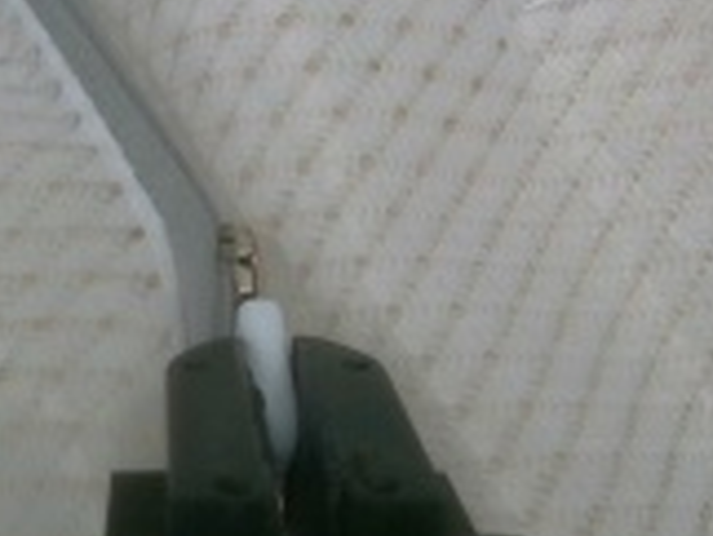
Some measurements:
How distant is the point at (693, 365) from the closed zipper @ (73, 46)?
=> Around 10.7 cm, point to point.
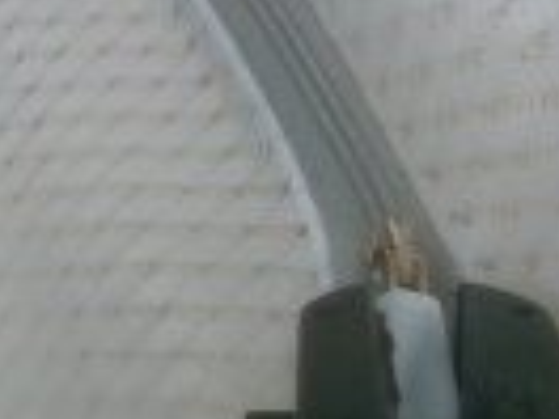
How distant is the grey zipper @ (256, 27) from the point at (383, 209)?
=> Around 3.6 cm, point to point.
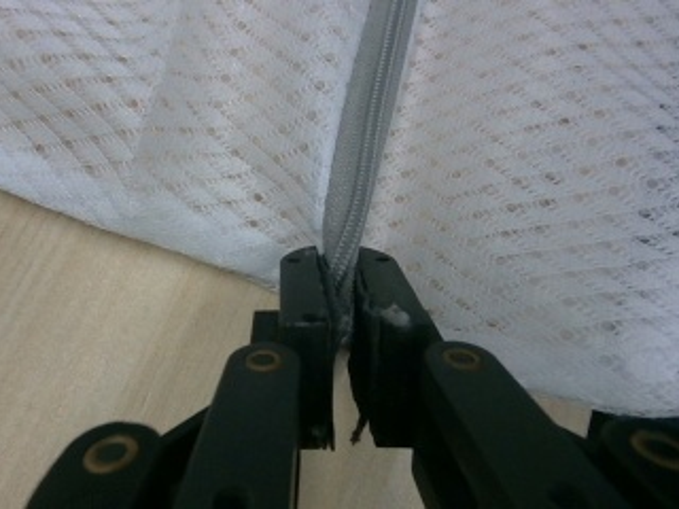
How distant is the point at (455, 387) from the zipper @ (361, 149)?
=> Around 6.7 cm, point to point.
